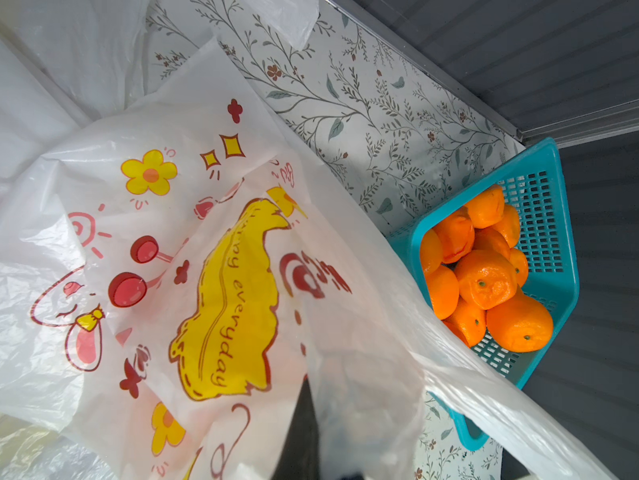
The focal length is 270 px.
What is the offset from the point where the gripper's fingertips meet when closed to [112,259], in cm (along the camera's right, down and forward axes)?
(-13.8, -3.8, 8.2)

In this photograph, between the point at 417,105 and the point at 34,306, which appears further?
the point at 417,105

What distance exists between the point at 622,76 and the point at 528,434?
21.99 inches

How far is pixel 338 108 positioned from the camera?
1.079 ft

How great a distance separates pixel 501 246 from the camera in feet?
1.310

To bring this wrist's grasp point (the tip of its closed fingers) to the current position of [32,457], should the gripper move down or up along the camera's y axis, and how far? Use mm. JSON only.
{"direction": "down", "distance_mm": 98}

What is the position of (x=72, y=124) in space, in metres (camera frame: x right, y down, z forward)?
(-0.184, -0.081, 0.196)

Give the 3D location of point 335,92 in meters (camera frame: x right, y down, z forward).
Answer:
(0.019, -0.168, 0.327)

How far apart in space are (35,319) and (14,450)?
0.095 m

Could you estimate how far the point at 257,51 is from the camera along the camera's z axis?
276 millimetres

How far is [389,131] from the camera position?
374mm

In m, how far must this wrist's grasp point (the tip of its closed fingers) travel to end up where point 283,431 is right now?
0.018

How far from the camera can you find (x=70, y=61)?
7.78 inches

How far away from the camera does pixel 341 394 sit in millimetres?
82

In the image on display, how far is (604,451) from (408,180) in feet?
1.731

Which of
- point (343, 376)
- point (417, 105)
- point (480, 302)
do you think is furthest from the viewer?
point (417, 105)

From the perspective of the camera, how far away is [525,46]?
1.287 feet

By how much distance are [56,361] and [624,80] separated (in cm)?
76.5

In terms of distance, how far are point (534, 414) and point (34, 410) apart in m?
0.311

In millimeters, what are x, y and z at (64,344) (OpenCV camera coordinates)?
(-177, 68, 183)

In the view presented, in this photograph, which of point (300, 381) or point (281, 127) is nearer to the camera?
point (300, 381)

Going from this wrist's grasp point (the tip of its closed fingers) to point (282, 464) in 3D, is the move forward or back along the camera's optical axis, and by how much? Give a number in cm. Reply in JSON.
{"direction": "back", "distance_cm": 3.4}

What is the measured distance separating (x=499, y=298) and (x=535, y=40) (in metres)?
0.342

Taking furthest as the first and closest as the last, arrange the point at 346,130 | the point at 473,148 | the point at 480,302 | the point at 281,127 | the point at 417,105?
the point at 473,148 → the point at 417,105 → the point at 480,302 → the point at 346,130 → the point at 281,127

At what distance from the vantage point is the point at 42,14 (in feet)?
0.614

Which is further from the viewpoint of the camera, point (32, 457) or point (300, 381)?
point (32, 457)

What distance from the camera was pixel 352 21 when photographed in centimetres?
34.1
